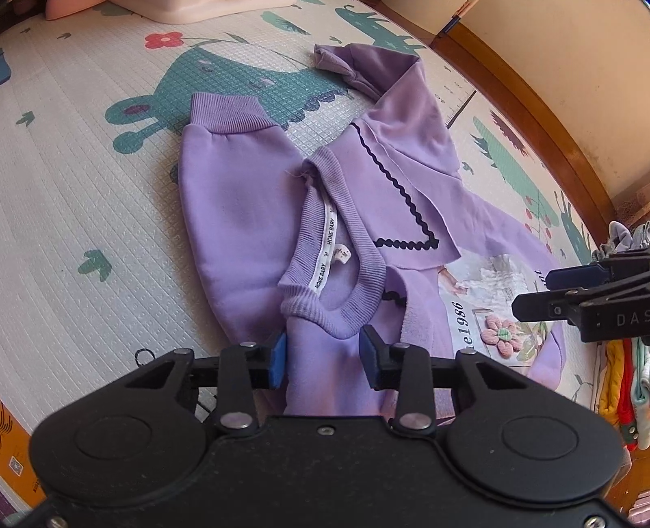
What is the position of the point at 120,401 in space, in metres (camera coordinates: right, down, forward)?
(-0.051, 0.035, 0.056)

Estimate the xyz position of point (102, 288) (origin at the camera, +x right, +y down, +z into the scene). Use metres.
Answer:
(-0.145, 0.017, 0.156)

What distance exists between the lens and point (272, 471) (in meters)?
0.045

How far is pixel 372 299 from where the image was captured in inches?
7.86

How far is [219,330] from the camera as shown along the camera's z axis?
0.595 ft

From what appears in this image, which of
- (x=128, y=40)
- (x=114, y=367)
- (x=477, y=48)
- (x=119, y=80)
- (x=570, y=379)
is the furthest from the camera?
(x=477, y=48)

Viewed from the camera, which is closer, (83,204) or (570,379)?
(83,204)

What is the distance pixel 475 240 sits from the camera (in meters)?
0.322

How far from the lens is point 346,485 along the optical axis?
43mm

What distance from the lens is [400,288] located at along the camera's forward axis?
191mm

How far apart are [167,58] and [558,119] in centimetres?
157.0

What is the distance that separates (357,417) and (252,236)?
163 mm

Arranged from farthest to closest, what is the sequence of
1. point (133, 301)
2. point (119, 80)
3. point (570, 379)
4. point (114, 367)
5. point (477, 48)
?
point (477, 48) > point (570, 379) > point (119, 80) > point (133, 301) > point (114, 367)

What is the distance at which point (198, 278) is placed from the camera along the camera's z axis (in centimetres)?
18.8

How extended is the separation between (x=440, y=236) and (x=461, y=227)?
5.4 cm

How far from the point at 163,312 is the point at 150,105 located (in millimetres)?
200

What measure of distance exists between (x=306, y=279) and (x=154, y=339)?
109mm

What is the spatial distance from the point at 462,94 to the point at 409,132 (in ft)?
1.349

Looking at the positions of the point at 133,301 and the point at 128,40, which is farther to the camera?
the point at 128,40

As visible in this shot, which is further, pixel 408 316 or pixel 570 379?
pixel 570 379

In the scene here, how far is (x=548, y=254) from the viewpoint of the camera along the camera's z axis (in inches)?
14.32

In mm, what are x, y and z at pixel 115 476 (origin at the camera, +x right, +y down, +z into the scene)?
(-39, 40, 35)

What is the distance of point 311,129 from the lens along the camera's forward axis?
11.65 inches
